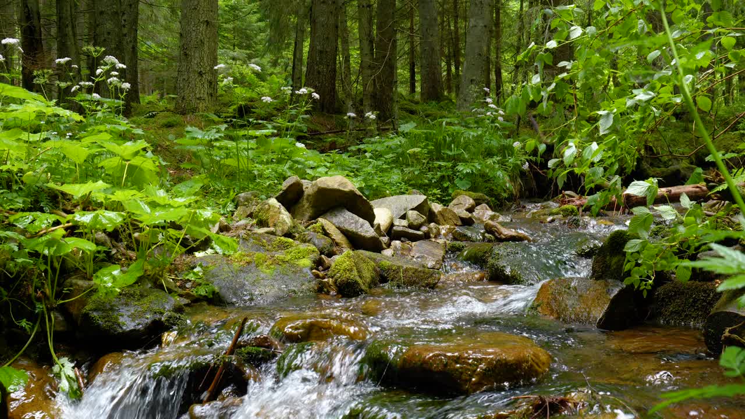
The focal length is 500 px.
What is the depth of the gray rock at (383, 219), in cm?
611.3
